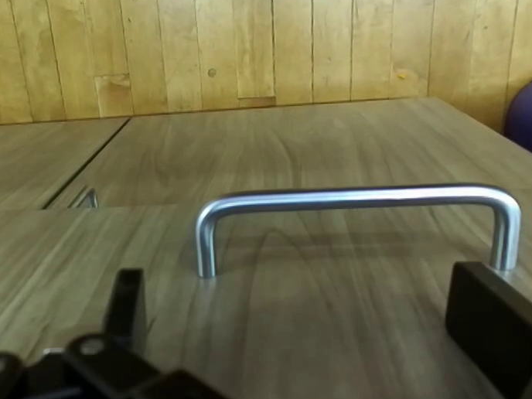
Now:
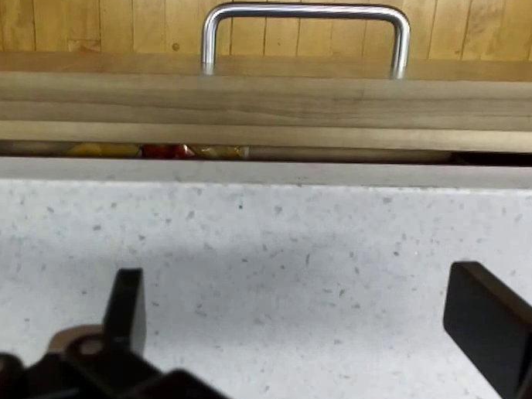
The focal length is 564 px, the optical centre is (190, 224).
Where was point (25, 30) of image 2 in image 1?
[48, 70]
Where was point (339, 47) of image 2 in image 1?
[401, 56]
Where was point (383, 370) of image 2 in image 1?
out of view
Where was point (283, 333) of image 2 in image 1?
out of view
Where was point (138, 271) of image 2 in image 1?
on the gripper
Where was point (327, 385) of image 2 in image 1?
out of view
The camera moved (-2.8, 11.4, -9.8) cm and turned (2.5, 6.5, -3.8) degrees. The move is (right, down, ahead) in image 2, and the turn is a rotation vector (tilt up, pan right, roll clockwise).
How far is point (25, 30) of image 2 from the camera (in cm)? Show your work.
Same point in image 1: (48, 70)
Lens distortion: small
With the camera's turn undone = (48, 70) rotated by (-2.5, -6.5, 3.8) degrees = (-10, 80)
Parallax in y = 80 - 30 = 50 px
Pixels from centre = 80 - 224 = -144 px
Depth = (focal length * move down - pixels from centre * move ahead) / parallax = (564 * 11.4 - (-144) * (-9.8)) / 50 = (6429.6 - 1411.2) / 50 = 5018.4 / 50 = 100.4 cm
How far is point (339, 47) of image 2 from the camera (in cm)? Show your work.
Same point in image 1: (401, 56)
Lens distortion: small
With the camera's turn undone = (401, 56) rotated by (-2.5, -6.5, 3.8) degrees = (338, 99)
Parallax in y = 99 - 47 = 52 px
Pixels from centre = 99 - 224 = -125 px
Depth = (focal length * move down - pixels from centre * move ahead) / parallax = (564 * 11.4 - (-125) * (-9.8)) / 52 = (6429.6 - 1225) / 52 = 5204.6 / 52 = 100.1 cm
